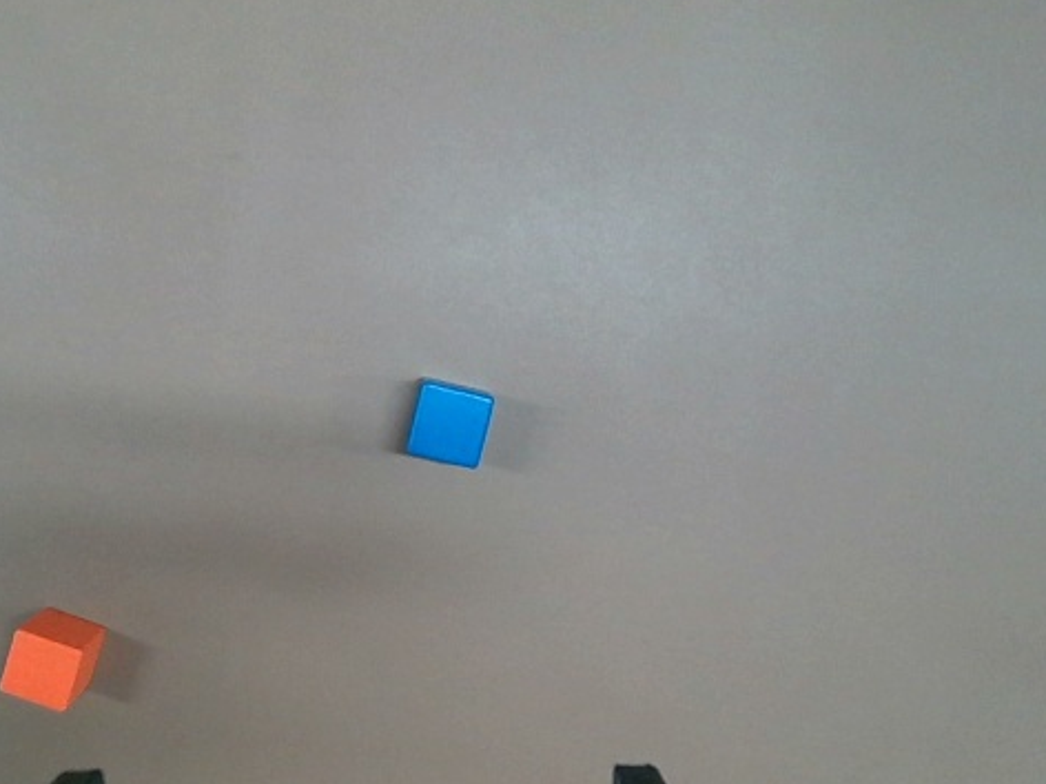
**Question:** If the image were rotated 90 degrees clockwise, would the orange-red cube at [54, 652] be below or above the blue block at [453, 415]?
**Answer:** Above

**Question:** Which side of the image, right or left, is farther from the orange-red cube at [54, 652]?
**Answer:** Right

